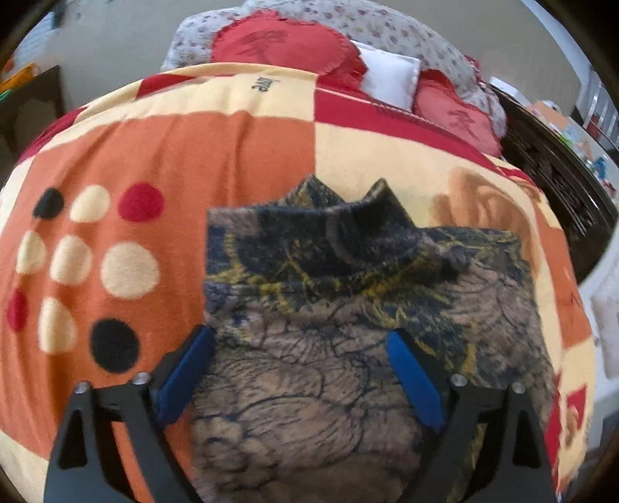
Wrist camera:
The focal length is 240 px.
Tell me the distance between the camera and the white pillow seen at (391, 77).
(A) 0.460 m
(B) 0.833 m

A

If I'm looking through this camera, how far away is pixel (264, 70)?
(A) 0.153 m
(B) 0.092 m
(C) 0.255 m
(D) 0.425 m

C

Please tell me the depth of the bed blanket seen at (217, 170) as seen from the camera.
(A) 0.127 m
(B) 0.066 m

A

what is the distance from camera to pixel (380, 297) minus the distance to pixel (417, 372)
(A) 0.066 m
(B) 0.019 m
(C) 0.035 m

C

